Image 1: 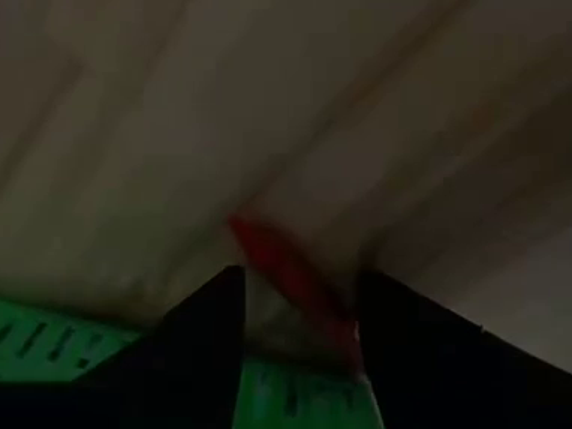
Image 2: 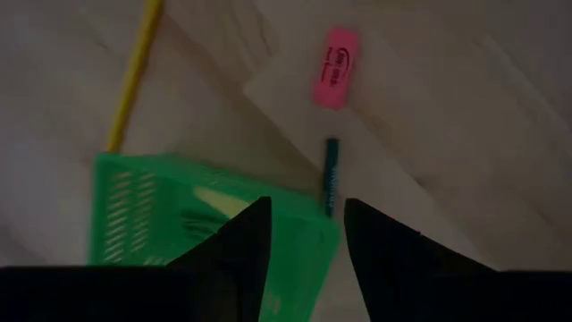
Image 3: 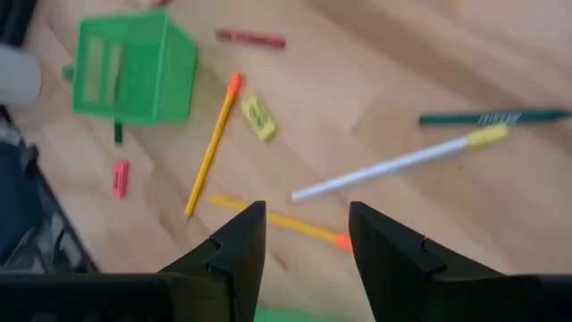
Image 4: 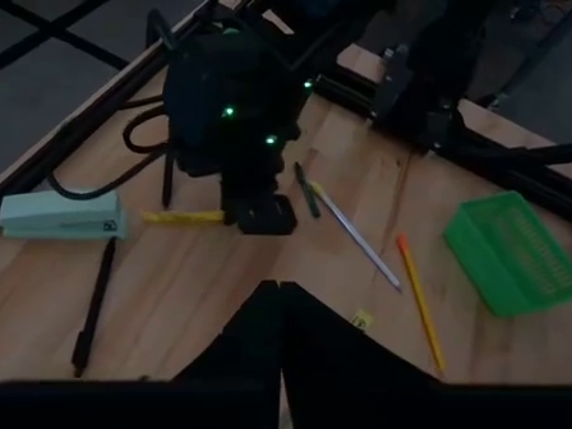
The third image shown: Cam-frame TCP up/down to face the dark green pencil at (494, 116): up
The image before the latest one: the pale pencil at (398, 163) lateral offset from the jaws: 3.2 in right
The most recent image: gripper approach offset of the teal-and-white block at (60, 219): 11.4 in
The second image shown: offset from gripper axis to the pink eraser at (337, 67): 0.9 in right and 2.0 in up
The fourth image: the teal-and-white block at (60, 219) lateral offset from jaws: 7.6 in left
